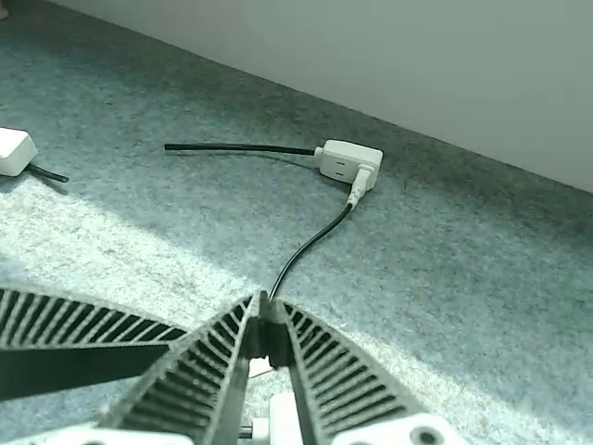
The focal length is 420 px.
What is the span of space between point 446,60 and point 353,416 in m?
0.393

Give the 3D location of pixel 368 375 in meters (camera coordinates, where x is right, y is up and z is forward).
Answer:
(0.013, -0.033, 0.090)

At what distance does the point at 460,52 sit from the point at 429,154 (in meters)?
0.105

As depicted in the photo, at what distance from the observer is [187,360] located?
93 mm

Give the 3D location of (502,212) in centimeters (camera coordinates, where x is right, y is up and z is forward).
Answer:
(15.8, 0.9, 33.8)

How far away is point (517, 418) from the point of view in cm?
22.5

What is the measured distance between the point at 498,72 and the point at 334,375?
1.262 feet

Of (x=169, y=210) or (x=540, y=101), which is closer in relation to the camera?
(x=169, y=210)

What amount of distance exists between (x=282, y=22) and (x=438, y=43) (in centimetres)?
16.1

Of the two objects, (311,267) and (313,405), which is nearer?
(313,405)

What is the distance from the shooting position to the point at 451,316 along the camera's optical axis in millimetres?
263

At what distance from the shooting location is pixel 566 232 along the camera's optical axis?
1.102 ft

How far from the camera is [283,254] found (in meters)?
0.273

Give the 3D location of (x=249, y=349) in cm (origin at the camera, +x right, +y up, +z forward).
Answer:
(-1.5, -3.3, 11.1)

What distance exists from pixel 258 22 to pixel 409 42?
16.0 centimetres

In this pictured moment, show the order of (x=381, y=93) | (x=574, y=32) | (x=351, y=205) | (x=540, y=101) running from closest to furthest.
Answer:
(x=351, y=205) → (x=574, y=32) → (x=540, y=101) → (x=381, y=93)

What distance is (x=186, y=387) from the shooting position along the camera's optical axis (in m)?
0.086

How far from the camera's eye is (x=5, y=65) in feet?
1.203

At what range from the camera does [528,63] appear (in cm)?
37.4

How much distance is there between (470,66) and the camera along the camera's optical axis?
1.293 ft

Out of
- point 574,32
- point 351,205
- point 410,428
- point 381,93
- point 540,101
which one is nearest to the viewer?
point 410,428

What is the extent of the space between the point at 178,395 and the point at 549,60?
40.9cm
